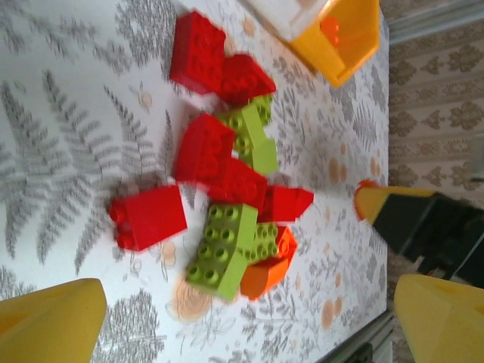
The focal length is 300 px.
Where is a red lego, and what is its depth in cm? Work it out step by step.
Location: (148, 217)
Edges: (117, 228), (183, 209)
Size in the image = sqrt((183 - 117)^2 + (228 - 209)^2) = 69 px
Real size ≈ 4.0 cm
Depth = focal length * real size / size in the image = 300 * 4.0 / 69 = 17.4 cm
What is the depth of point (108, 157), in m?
0.168
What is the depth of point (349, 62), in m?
0.362
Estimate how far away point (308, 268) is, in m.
0.365
